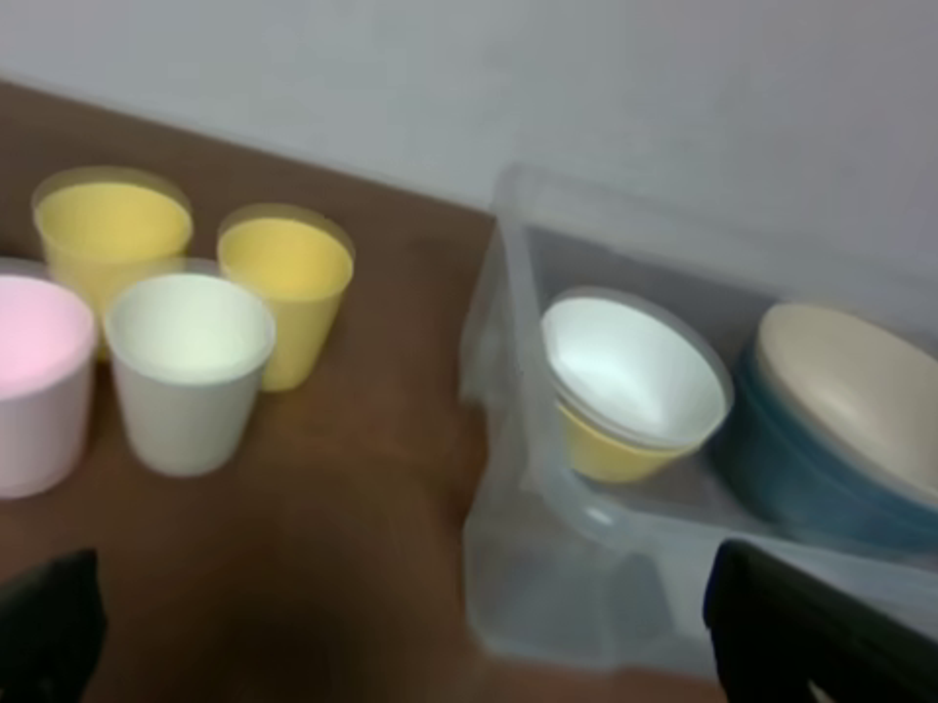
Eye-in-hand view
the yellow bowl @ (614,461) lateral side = right
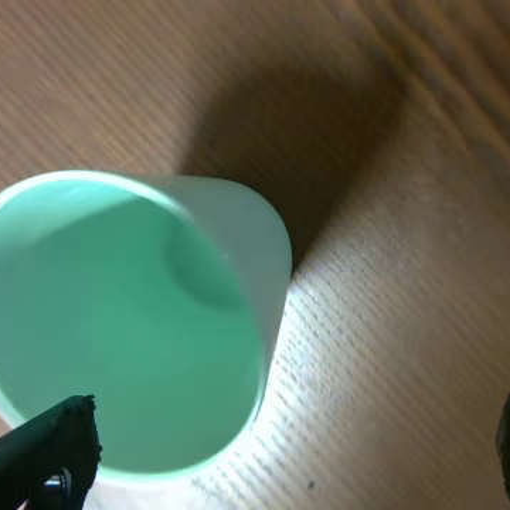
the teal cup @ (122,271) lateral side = left
